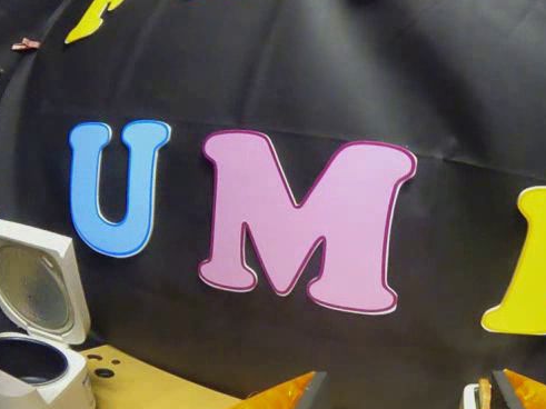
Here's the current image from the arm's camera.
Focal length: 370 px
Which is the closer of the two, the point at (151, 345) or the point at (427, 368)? point at (427, 368)
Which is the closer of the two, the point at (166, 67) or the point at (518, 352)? point at (518, 352)
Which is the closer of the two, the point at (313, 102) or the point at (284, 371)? point at (313, 102)
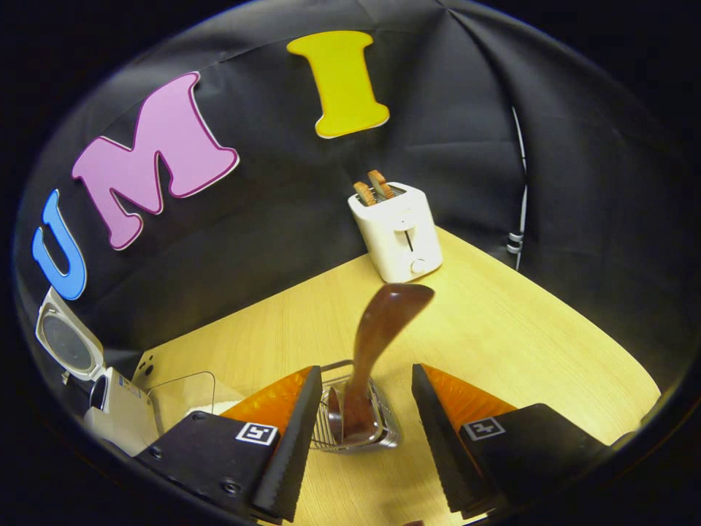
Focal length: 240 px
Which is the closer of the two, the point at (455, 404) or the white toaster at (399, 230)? point at (455, 404)
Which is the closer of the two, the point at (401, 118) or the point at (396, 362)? point at (396, 362)
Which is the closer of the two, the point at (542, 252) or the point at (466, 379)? point at (466, 379)
